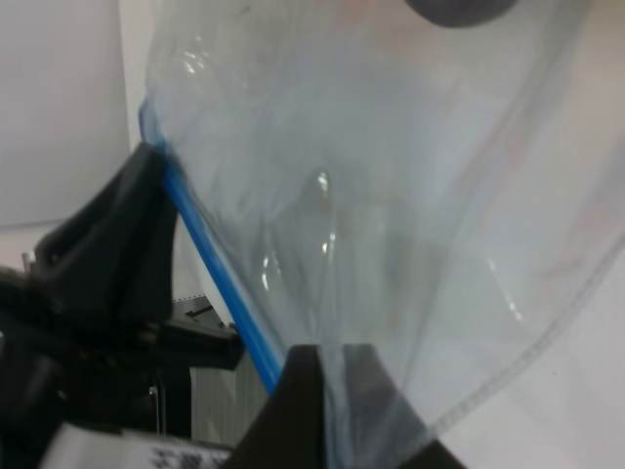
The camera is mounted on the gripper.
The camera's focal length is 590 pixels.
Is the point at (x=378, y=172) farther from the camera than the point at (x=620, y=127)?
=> yep
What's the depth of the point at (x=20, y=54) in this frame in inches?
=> Roughly 31.1 inches from the viewpoint.
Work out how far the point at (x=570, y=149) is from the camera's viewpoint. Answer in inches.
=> It's roughly 7.8 inches from the lens.
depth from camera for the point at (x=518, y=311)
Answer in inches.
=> 8.8 inches from the camera.
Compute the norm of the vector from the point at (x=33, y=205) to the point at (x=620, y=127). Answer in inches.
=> Looks like 35.2 inches.
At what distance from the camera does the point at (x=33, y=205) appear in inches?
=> About 35.9 inches.
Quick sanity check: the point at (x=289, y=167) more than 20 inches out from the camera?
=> nope
